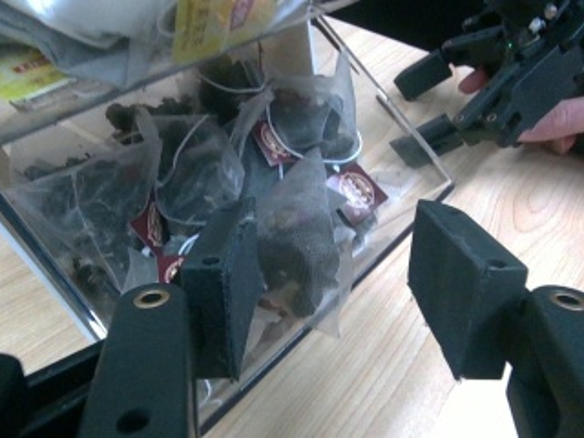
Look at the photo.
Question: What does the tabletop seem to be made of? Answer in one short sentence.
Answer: It seems to be made of light-coloured wood or a wood-look material.

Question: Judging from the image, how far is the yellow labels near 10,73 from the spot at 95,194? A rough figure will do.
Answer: 4 cm

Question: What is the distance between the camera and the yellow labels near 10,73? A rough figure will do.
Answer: 9 cm

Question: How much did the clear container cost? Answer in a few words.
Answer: Can't tell from the photo.

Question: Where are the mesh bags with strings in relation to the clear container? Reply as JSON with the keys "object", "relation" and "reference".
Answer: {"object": "mesh bags with strings", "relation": "in", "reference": "clear container"}

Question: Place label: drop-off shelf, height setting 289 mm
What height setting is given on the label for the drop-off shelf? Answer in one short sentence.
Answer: The height setting is 289 mm.

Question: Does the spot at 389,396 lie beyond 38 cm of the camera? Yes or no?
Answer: No

